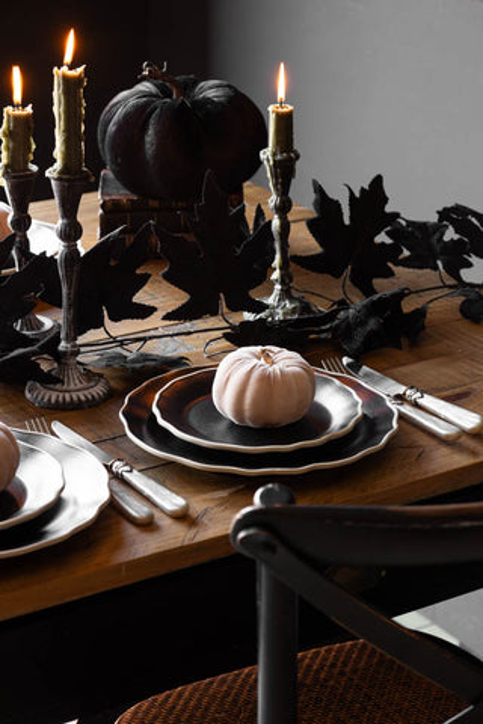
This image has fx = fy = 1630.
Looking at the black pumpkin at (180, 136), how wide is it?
0.22 meters.

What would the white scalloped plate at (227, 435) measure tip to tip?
0.20 meters.

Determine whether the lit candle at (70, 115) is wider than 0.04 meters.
No.

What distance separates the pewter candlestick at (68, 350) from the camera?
1.68 meters.

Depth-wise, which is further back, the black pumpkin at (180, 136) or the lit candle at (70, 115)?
The black pumpkin.

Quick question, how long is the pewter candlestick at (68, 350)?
0.24 meters.

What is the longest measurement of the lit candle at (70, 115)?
0.14 meters.

